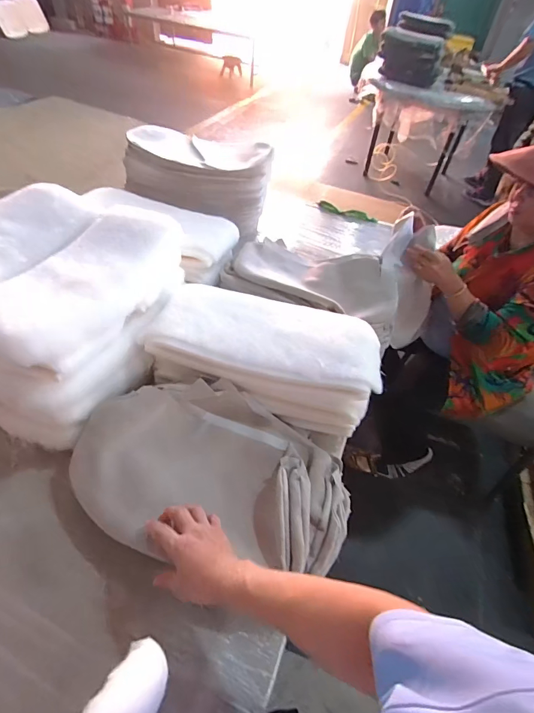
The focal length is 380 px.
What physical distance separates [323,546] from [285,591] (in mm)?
167

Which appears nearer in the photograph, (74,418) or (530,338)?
(74,418)

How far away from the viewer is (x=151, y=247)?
0.785m

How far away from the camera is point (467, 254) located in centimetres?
118.6

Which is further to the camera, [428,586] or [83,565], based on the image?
[428,586]

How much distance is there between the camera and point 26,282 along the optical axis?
704 millimetres

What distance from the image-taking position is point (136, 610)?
0.597m

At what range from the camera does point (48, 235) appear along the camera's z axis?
0.805 meters

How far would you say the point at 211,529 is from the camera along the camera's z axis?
0.568 meters

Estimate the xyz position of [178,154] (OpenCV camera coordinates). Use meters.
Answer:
(-0.282, -0.641, 1.200)

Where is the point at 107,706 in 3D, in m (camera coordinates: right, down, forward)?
(-0.162, 0.355, 0.384)

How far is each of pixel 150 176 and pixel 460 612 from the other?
5.872 feet

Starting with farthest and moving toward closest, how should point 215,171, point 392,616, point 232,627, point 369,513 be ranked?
point 369,513
point 215,171
point 232,627
point 392,616

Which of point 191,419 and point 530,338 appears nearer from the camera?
point 191,419

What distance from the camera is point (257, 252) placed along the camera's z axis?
3.440ft

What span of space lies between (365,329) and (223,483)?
425 millimetres

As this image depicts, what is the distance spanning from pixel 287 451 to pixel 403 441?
968mm

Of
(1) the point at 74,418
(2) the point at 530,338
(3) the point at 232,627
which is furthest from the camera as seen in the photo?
(2) the point at 530,338

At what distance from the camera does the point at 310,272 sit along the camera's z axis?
112.0cm

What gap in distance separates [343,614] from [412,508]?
122.9 cm

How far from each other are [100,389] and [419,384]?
1173mm

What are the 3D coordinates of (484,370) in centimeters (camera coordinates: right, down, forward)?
(67.6, 4.4, 117.8)

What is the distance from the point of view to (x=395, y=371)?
1529mm
